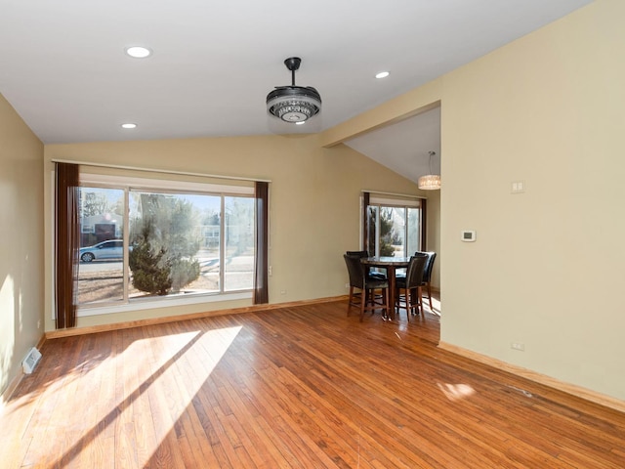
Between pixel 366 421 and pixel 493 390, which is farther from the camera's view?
pixel 493 390

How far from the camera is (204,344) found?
4.07 metres

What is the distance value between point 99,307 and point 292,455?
376 cm

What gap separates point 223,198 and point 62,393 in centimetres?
332

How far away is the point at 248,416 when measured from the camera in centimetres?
251

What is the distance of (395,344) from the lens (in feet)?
13.3

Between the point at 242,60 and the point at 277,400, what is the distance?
9.13 feet

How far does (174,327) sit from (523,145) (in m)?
4.79

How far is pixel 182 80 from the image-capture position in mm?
2898

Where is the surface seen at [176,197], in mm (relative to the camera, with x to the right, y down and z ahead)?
(-2065, -555, 5074)

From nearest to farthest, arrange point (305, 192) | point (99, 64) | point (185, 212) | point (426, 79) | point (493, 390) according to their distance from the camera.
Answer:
point (99, 64) → point (493, 390) → point (426, 79) → point (185, 212) → point (305, 192)

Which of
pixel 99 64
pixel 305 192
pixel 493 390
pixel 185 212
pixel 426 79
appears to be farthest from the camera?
pixel 305 192

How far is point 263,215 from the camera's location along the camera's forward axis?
5.67m

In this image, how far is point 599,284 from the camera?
8.91ft

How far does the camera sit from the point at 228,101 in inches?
143

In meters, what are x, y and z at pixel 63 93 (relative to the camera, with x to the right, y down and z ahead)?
(-2.02, -1.15, 2.73)

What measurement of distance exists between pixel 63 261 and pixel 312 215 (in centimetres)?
383

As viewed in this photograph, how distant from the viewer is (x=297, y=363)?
349 centimetres

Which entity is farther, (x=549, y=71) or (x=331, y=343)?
(x=331, y=343)

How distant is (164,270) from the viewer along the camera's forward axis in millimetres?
5039

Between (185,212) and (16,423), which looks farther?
(185,212)

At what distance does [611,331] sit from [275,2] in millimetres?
3441

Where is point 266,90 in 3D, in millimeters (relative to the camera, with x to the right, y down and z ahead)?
(-477, -1480, 3439)
